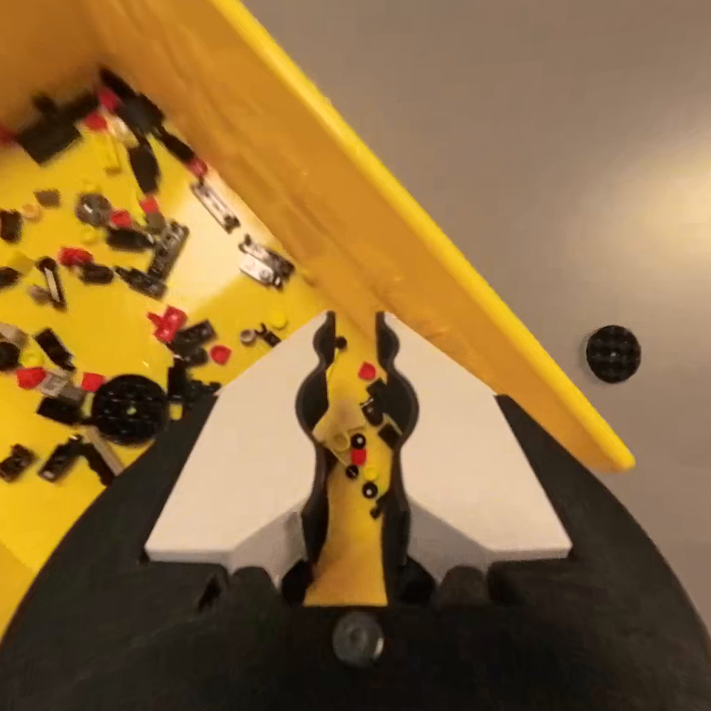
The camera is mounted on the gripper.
The straight-line distance between the spot at (501, 391) and the glossy yellow plastic bin at (296, 143) is 106 mm.
From the viewpoint of this photo, the spot at (78, 88) is 201 mm away.
The z-distance from the camera to the spot at (676, 549) is 230 mm.
The Euclidean distance from the spot at (78, 88) to the spot at (266, 86) measures 143 mm.
